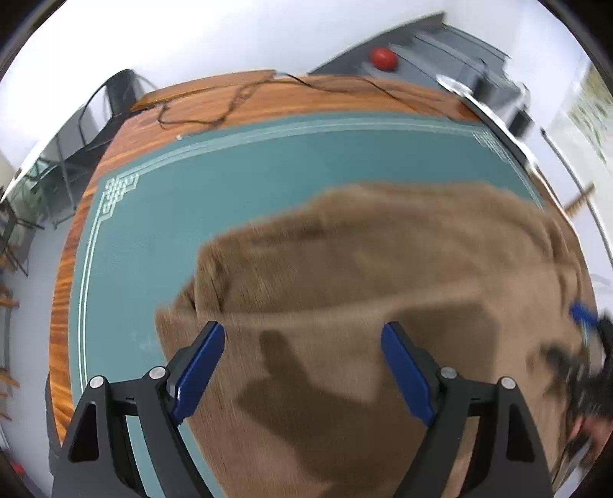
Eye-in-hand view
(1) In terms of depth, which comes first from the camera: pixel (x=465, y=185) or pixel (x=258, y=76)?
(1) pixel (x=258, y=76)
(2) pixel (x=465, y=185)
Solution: (2) pixel (x=465, y=185)
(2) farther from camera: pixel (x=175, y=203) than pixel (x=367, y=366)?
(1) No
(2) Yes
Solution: (2) Yes
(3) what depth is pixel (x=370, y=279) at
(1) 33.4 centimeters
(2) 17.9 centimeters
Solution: (2) 17.9 centimeters
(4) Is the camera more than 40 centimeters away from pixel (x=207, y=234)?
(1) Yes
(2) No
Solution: (2) No
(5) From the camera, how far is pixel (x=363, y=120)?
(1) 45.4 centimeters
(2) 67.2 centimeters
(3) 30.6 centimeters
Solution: (3) 30.6 centimeters
